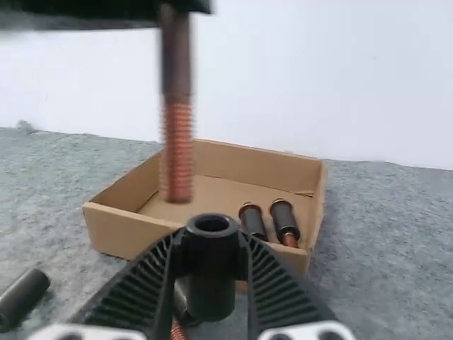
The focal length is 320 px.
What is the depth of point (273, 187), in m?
0.33
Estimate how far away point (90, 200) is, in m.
0.23
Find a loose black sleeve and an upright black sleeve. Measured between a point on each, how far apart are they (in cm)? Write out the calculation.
Loose black sleeve: at (22, 297), depth: about 19.1 cm
Upright black sleeve: at (211, 263), depth: about 11.4 cm
Gap across the image: about 12.7 cm
Depth gap = 19.1 - 11.4 = 7.7 cm
Total distance = sqrt(gap across the image^2 + depth gap^2) = sqrt(12.7^2 + 7.7^2) = 14.9 cm
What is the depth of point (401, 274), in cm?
22.7
